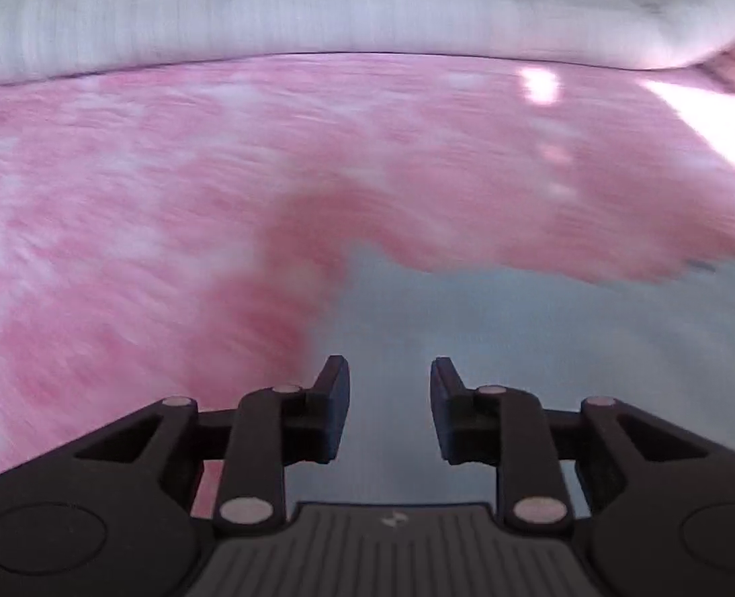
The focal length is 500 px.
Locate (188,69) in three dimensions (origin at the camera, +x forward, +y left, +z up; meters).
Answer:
(0.514, 0.209, 0.257)

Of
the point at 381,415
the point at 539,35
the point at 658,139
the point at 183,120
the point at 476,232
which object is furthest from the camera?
the point at 539,35

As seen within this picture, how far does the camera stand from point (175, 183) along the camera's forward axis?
1.184ft

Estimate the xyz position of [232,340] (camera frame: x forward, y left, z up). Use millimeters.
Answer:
(261, 71, -22)

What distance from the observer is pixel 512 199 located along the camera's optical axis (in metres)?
0.381

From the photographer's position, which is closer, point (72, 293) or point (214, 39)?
point (72, 293)

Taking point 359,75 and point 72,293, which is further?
point 359,75

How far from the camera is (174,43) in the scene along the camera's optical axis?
0.501m

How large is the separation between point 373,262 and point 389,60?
14.11 inches

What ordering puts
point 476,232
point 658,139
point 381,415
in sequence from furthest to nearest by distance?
point 658,139 → point 476,232 → point 381,415

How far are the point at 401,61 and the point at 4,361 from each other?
51.9cm

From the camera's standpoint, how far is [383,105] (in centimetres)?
47.5

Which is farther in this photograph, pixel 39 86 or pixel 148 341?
pixel 39 86

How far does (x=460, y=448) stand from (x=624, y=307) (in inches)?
9.14

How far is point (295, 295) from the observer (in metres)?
0.290

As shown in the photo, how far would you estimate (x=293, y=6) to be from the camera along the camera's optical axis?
0.511 m

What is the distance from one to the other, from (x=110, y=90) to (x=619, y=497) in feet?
1.895

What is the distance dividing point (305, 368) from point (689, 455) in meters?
0.201

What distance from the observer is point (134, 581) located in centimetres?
4.9

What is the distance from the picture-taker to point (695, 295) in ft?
0.977

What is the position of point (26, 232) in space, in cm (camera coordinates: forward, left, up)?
(30.5, 24.8, 4.1)

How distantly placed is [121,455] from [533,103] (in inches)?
21.67

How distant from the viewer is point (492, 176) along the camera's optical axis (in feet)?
1.318
